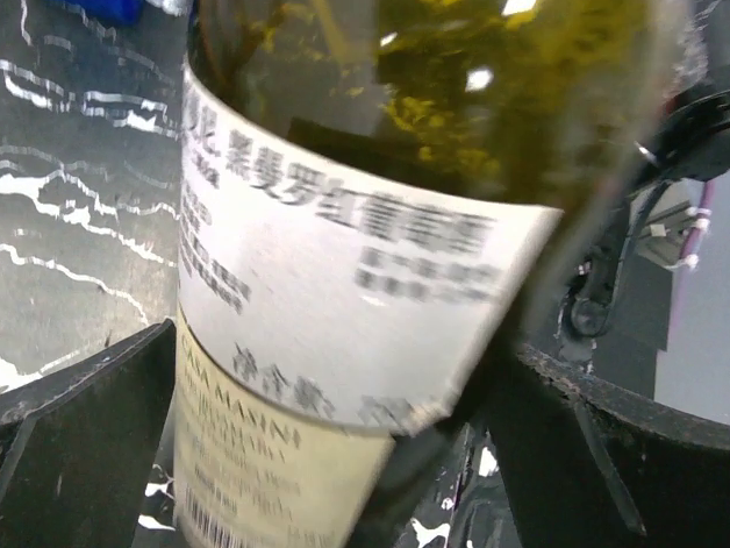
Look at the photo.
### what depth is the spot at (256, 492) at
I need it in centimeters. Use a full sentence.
As far as I can tell, the spot at (256, 492) is 8.9 cm from the camera.

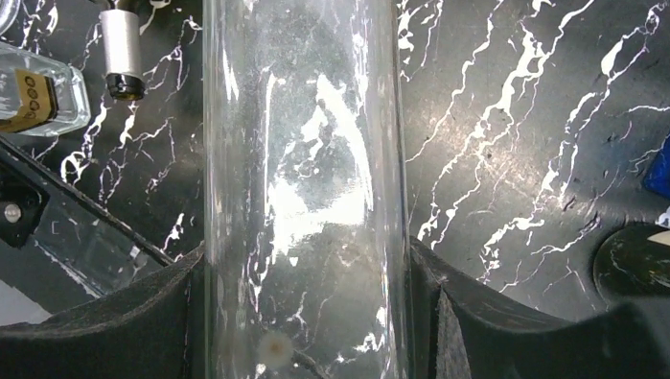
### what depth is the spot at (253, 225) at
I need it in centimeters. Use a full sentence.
As far as I can tell, the spot at (253, 225) is 12.0 cm from the camera.

